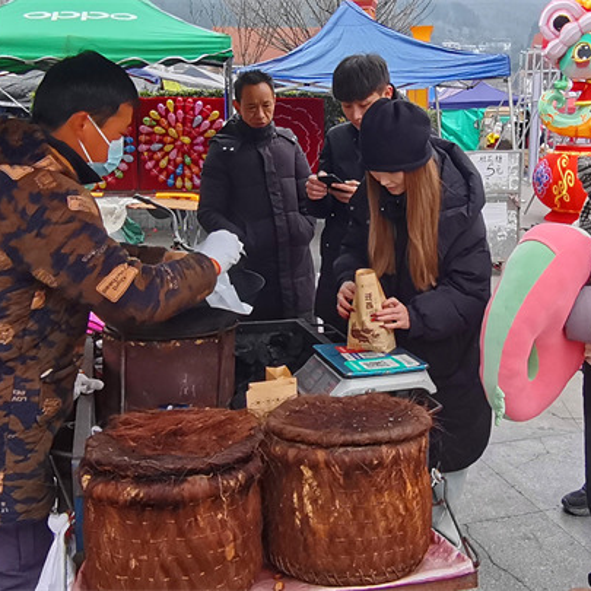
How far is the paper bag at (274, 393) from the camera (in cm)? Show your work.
Opposite edges: (246, 407), (296, 378)
Physical size ≈ 16.5 cm
Size in the image = √((296 − 246)² + (407 − 378)²) = 58 px
Focal length ≈ 790 px
Depth = focal length × physical size / size in the image = 790 × 16.5 / 58 = 224.7 cm
